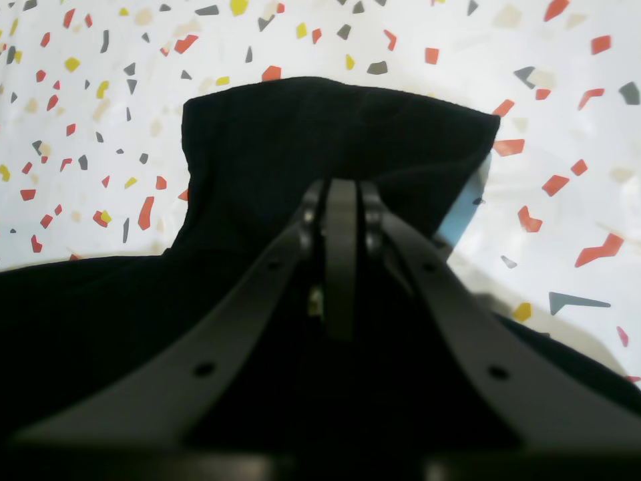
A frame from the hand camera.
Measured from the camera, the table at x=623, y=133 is 0.147m away.
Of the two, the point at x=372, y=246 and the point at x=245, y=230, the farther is the point at x=245, y=230.
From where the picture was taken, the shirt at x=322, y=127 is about 0.171m away.
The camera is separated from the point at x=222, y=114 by 0.194m.
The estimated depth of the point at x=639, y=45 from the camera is 0.146m.
